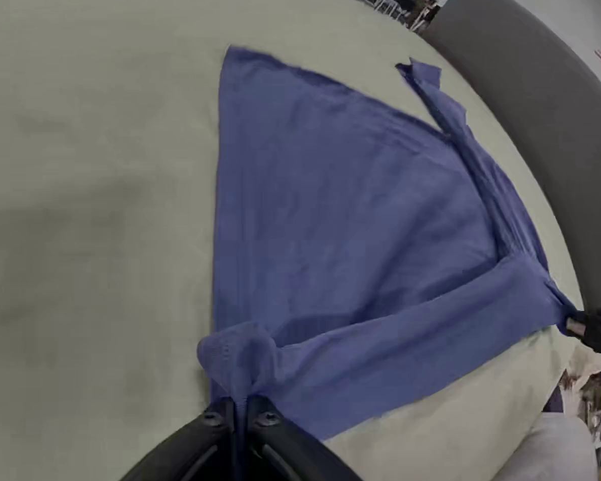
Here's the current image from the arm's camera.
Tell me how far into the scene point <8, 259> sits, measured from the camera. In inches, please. About 3.7in
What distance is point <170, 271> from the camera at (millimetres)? About 138mm
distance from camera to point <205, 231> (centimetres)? About 15.6cm
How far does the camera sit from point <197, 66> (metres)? About 0.233m
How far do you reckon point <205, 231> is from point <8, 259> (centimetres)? About 11.4cm
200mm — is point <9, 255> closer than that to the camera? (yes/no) Yes
